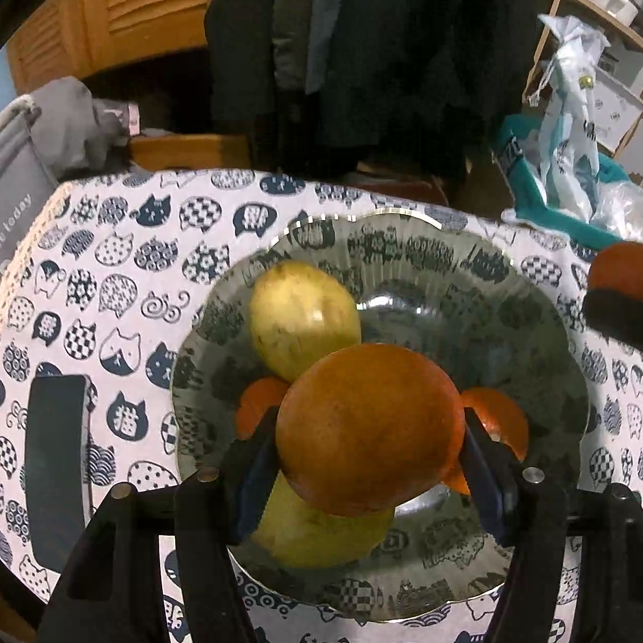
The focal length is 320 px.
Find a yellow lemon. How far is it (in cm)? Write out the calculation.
Pixel: (304, 315)
Endpoints: (252, 342), (345, 288)
Apparent span = √((345 - 252)² + (342 - 288)²) = 108 px
Actual span ≈ 5.9 cm
Distance = focal length × actual span / apparent span = 320 × 5.9 / 108 = 17.5 cm
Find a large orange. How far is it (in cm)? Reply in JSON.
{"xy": [367, 428], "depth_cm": 7.9}
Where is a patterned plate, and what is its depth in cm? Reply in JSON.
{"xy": [474, 268], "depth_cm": 24.8}
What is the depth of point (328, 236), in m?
0.240
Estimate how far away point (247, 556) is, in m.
0.119
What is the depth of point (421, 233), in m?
0.251
